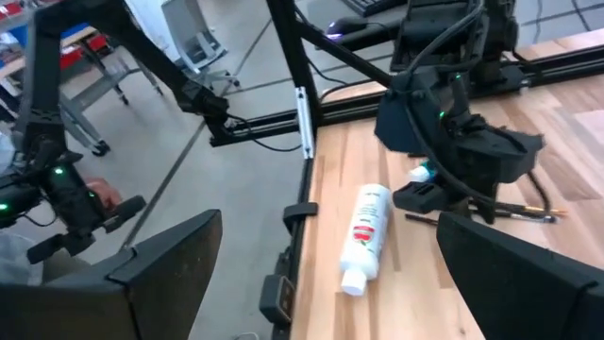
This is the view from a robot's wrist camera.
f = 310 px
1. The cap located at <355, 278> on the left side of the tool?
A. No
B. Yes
A.
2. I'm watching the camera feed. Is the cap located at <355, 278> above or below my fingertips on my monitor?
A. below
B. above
A.
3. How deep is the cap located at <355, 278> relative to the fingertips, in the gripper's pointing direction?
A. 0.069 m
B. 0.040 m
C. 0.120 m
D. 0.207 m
D.
